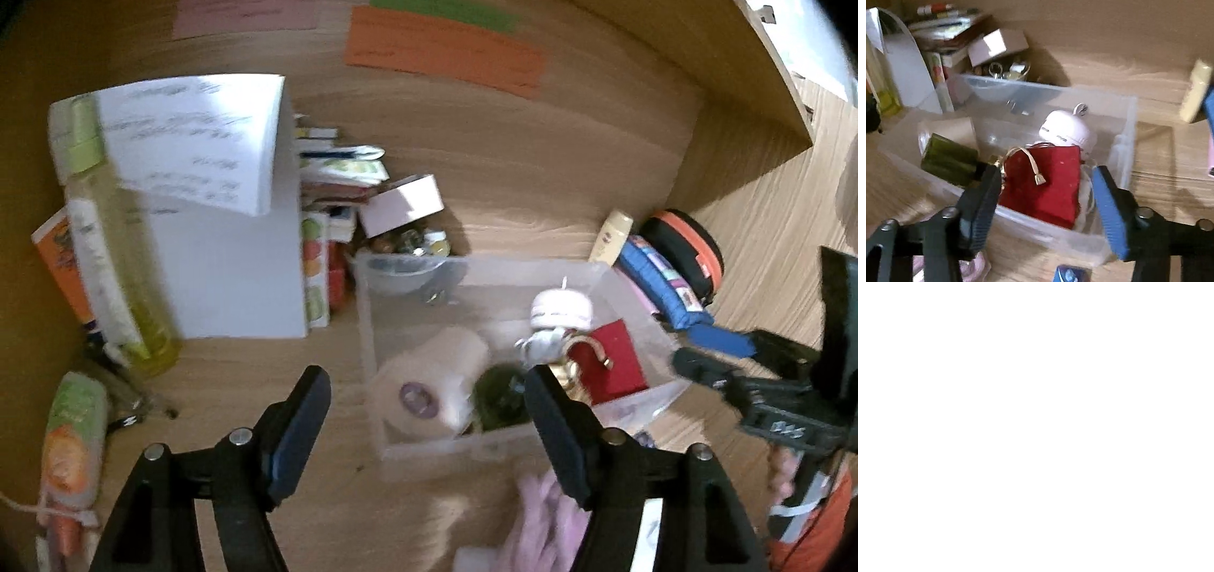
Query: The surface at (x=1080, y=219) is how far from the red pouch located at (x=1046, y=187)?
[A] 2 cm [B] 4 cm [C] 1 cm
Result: B
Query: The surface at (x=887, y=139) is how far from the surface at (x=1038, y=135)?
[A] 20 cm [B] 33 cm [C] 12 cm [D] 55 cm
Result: A
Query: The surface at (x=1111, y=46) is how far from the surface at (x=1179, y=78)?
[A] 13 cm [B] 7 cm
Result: A
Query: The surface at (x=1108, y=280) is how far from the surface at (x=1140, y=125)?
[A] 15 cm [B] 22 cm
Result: B
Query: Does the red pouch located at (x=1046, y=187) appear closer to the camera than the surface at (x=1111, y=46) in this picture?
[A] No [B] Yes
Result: B
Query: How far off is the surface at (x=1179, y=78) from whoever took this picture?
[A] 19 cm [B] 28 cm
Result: B
